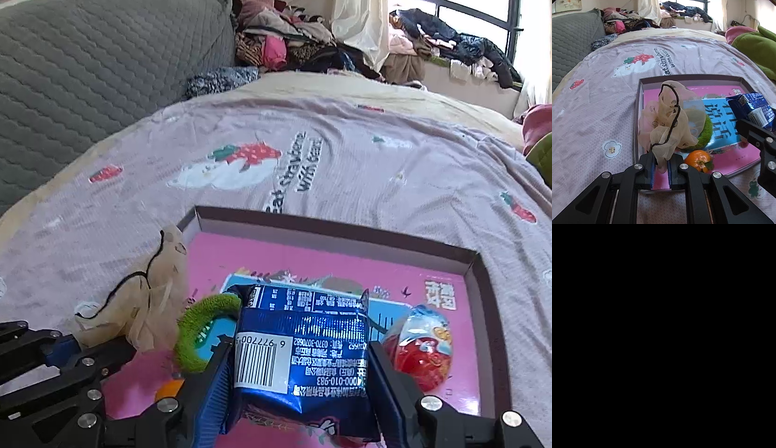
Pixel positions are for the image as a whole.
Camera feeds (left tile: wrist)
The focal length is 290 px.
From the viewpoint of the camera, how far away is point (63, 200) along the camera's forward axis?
0.406m

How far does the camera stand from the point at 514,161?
429mm

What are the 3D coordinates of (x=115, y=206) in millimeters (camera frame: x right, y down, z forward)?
(-230, -35, 368)

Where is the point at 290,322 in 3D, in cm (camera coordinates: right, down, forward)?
(0.5, 3.6, 10.1)

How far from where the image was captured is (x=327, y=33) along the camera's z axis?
5.206ft

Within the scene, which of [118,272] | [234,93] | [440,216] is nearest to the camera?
[118,272]

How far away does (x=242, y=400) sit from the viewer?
8.6cm

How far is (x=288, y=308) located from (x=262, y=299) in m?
0.011

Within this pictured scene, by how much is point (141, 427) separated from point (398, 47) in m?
2.565

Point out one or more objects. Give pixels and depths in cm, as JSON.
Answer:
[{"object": "white barcode label", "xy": [263, 363], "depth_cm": 9.1}, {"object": "red foil-wrapped egg-shaped sweet", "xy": [420, 349], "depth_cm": 13.6}]

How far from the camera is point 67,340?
0.122 metres

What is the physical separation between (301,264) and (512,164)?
50.8cm

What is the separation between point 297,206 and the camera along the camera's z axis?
341mm

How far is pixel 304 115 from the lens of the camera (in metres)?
0.619

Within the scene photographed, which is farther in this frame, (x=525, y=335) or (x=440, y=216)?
(x=440, y=216)

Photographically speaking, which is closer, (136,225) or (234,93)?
(136,225)

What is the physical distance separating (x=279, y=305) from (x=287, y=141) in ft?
1.394

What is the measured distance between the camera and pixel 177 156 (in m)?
0.475
